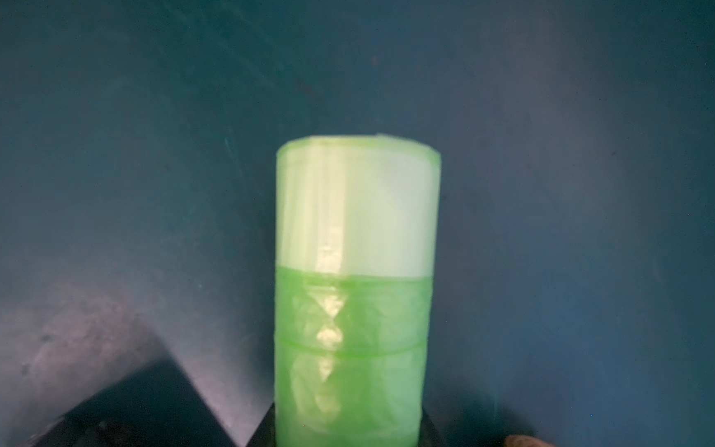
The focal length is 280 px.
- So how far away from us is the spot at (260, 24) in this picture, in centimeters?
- ~9.7 centimeters
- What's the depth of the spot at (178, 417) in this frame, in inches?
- ~3.5 inches
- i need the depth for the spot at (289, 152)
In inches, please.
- ~2.5 inches
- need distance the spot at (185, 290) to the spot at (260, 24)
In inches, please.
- ~3.5 inches
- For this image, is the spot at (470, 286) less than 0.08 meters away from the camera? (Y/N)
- N
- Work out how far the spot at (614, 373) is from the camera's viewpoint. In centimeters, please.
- ~14.6 centimeters
